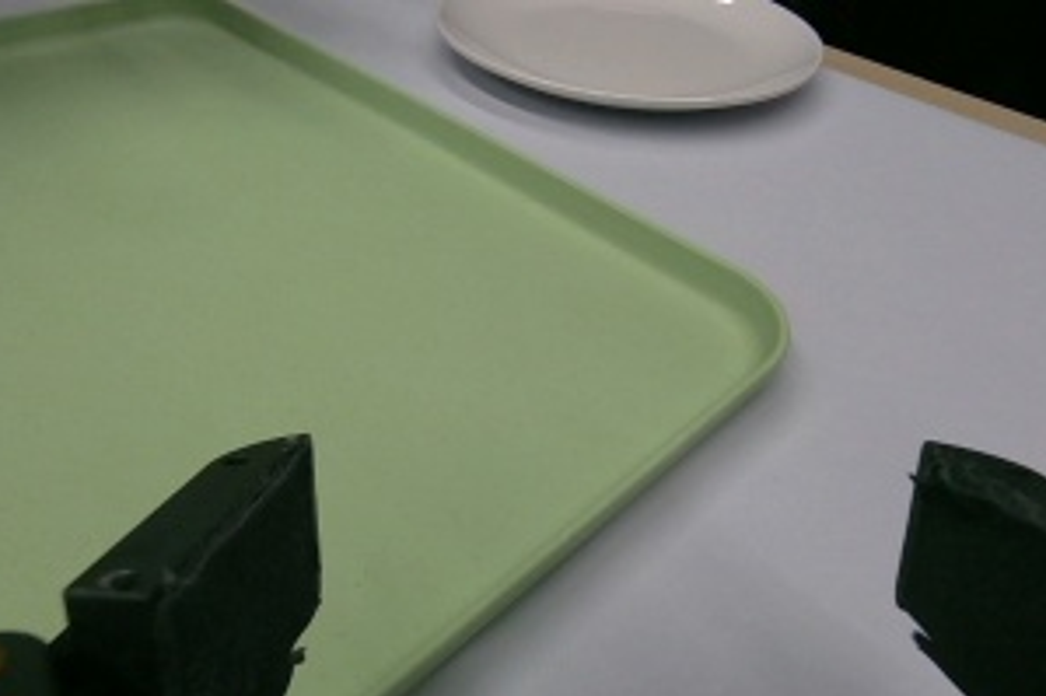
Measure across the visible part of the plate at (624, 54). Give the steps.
Physical size ≈ 18.1 cm
Opposite edges: (467, 55), (820, 55)
Size in the image = 820 − 467 = 353 px
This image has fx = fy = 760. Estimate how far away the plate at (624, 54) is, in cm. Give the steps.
Distance = focal length × physical size ÷ size in the image = 760 × 18.1 ÷ 353 = 39.0 cm
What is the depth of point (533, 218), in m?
0.281
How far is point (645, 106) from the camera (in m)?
0.336
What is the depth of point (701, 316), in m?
0.247
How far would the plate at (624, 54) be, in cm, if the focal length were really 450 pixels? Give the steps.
Distance = focal length × physical size ÷ size in the image = 450 × 18.1 ÷ 353 = 23.1 cm
